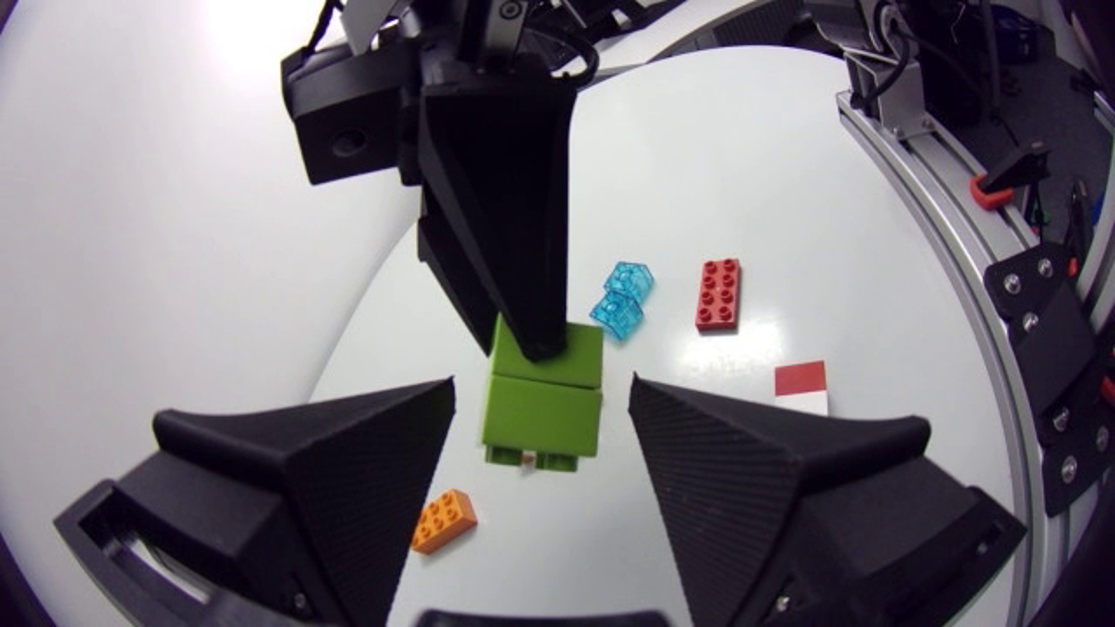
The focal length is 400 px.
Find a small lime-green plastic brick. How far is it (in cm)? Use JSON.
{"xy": [540, 415], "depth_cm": 10.3}
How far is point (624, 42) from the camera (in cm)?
104.9
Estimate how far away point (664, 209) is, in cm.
40.6
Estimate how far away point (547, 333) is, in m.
0.107
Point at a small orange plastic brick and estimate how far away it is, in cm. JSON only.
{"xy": [446, 519], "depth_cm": 26.8}
